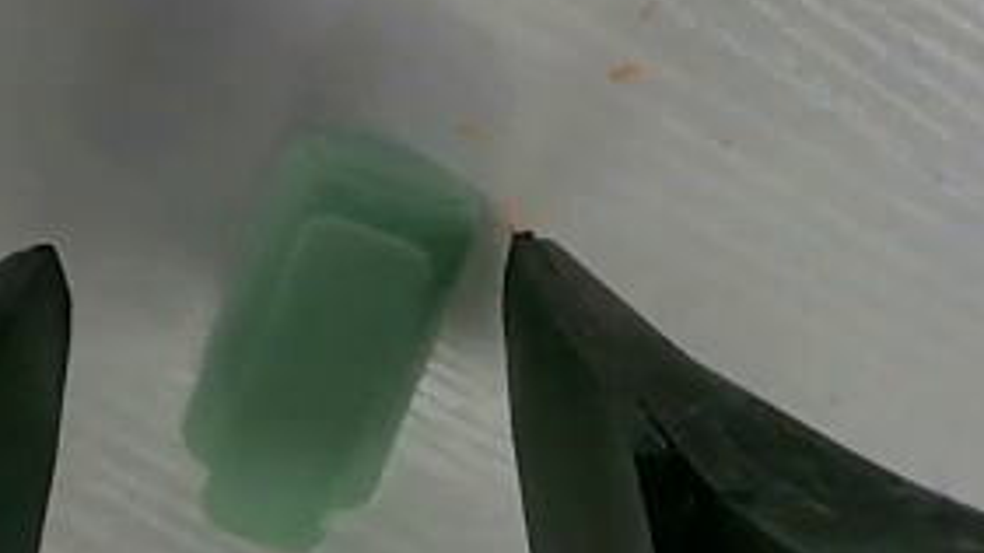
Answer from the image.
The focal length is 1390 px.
Query: Tell me if the small green cap would slide into a 10 millimeters opening without touching the sides.
Result: no
